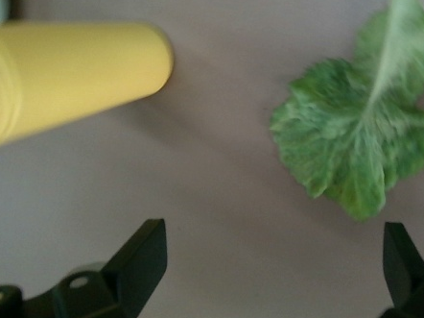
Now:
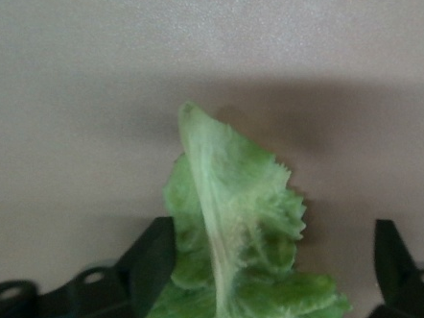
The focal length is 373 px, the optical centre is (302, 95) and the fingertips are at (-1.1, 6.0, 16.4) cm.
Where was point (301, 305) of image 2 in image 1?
[414, 119]
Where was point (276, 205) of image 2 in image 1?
[422, 56]
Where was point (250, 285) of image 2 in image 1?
[389, 99]
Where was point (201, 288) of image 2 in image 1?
[361, 92]
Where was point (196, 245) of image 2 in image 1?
[366, 66]
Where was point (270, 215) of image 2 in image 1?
[417, 61]
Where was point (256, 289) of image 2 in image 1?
[392, 102]
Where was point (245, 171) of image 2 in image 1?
[415, 28]
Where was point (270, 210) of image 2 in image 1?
[418, 58]
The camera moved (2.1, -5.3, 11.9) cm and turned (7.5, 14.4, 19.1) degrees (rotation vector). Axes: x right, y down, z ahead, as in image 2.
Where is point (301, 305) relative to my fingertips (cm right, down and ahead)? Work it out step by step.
Same point in image 1: (414, 119)
Lens distortion: small
With the camera's turn undone = (414, 119) rotated by (-7.5, -14.4, -19.1) degrees = (329, 144)
Parallax in y = 144 - 305 = -161 px
Pixels from centre = 144 - 95 = 49 px
Depth = (focal length · move down - pixels from centre · move ahead) / parallax = (373 · (-5.3) - 49 · 11.9) / (-161) = (-1976.9 - 583.1) / (-161) = -2560 / (-161) = 15.9 cm
Right of the camera ≈ 0.0 cm
Down from the camera ≈ 9.1 cm
Offset = (right, down, depth) - fingertips = (0.0, 9.1, 15.9) - (-1.1, 6.0, 16.4) = (1.1, 3.1, -0.5) cm
Is that point where the fingertips would close? no
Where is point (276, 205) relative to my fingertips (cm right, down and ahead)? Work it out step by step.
Same point in image 1: (422, 56)
Lens distortion: small
With the camera's turn undone = (422, 56) rotated by (-7.5, -14.4, -19.1) degrees = (315, 85)
Parallax in y = 85 - 205 = -120 px
Pixels from centre = 85 - 95 = -10 px
Depth = (focal length · move down - pixels from centre · move ahead) / parallax = (373 · (-5.3) - (-10) · 11.9) / (-120) = (-1976.9 - (-119)) / (-120) = -1857.9 / (-120) = 15.5 cm
Right of the camera = (x - centre x) · depth / focal length = (276 - 302) · 15.5 / 373 = -1.1 cm
Down from the camera = (y - centre y) · depth / focal length = (205 - 95) · 15.5 / 373 = 4.6 cm
Offset = (right, down, depth) - fingertips = (-1.1, 4.6, 15.5) - (-1.1, 6.0, 16.4) = (0.0, -1.4, -0.9) cm
Is that point where the fingertips would close? maybe
